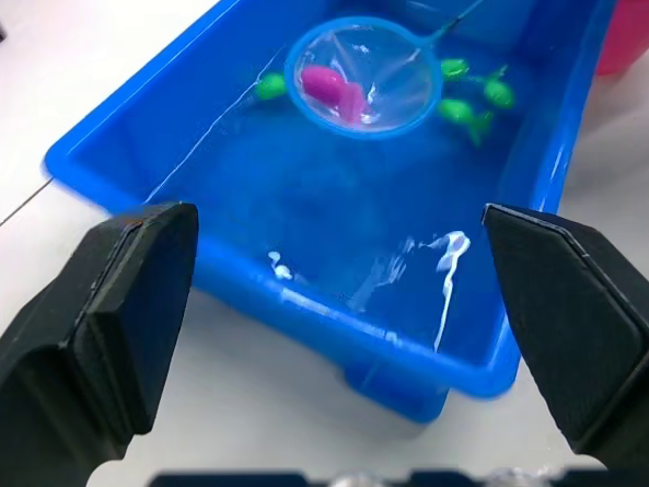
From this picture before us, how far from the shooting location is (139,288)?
0.204 feet

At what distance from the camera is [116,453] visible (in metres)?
0.07

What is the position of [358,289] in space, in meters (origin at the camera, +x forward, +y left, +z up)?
(0.217, -0.017, -0.023)

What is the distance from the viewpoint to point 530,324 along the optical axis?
3.19 inches

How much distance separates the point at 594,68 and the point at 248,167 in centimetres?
18.9

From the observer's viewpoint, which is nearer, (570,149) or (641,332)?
(641,332)

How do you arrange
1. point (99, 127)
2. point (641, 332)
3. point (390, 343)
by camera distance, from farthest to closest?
point (99, 127)
point (390, 343)
point (641, 332)

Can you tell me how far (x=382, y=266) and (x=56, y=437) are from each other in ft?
0.59

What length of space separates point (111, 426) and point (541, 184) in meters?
0.17

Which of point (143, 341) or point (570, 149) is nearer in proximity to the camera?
point (143, 341)

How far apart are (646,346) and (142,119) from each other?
0.20 metres

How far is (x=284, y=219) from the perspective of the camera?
0.23 m

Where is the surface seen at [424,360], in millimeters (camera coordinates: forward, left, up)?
(133, -31, -36)

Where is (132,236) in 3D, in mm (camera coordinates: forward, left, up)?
(67, 31, 1)

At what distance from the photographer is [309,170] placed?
243 millimetres

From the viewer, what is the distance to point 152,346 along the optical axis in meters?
0.07

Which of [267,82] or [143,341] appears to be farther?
[267,82]

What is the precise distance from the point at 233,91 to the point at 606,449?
0.24 metres

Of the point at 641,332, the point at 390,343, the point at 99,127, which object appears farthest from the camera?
the point at 99,127

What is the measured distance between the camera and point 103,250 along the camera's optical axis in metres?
0.07

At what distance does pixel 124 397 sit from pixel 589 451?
2.84 inches

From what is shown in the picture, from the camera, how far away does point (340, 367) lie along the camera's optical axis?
8.05 inches

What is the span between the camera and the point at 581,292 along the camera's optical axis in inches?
2.60
